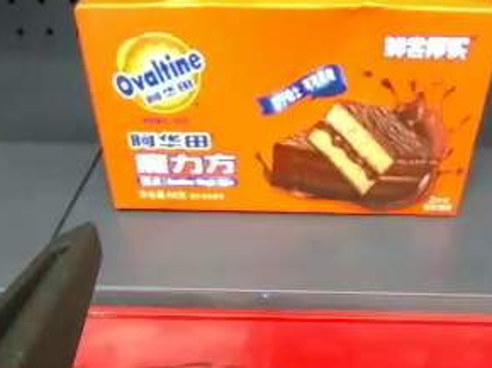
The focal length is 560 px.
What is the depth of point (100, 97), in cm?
24.4
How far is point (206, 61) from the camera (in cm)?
23.2
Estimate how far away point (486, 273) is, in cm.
24.3
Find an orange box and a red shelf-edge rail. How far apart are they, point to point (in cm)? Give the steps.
Orange box: at (289, 94), depth ≈ 23.9 cm
Red shelf-edge rail: at (273, 355), depth ≈ 23.5 cm
Gap across the image ≈ 11.2 cm
Depth gap = 23.9 − 23.5 = 0.4 cm
Straight-line distance = √(gap across the image² + depth gap²) = √(11.2² + 0.4²) = 11.2 cm
